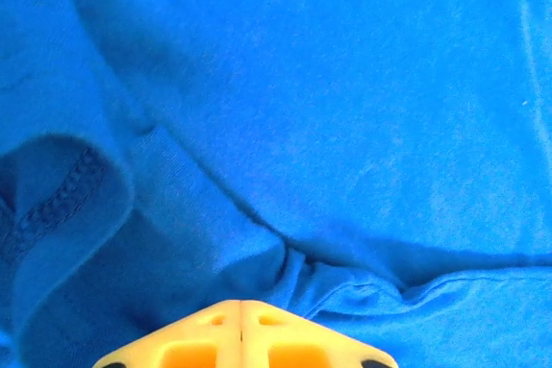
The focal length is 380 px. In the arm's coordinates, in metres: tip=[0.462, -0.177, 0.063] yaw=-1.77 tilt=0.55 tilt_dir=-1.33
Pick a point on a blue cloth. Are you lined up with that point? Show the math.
Blue cloth: at (181, 130)
Spot straight below the gripper: (199, 277)
Offset right in the picture ≈ -0.001 m
Offset up in the picture ≈ 0.044 m
Picture right, in the arm's axes = (cos(yaw), sin(yaw)) = (cos(-1.77), sin(-1.77)) = (-0.198, -0.980)
Picture up, in the arm's axes = (-sin(yaw), cos(yaw)) = (0.980, -0.198)
Move = offset right * picture right + offset up * picture up = -0.001 * (-0.198, -0.980) + 0.044 * (0.980, -0.198) = (0.043, -0.008) m
New position = tip + move = (0.462, -0.177) + (0.043, -0.008) = (0.505, -0.185) m
Length of the move = sqrt(0.043^2 + (-0.008)^2) = 0.044 m
Lined up (within 0.02 m)? 0.044 >= 0.02, so no
